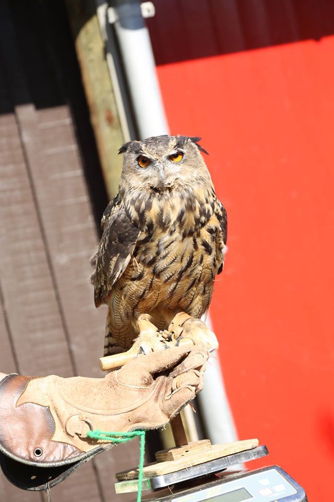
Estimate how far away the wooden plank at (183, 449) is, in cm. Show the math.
Edge pixels: (156, 459), (211, 443)
Real span ~ 10.0 cm
Span in pixels = sqrt((211 - 156)**2 + (459 - 443)**2) = 57 px
Focal length ~ 2130 px
Distance from the camera = focal length * real span / span in pixels = 2130 * 10.0 / 57 = 373.7 cm
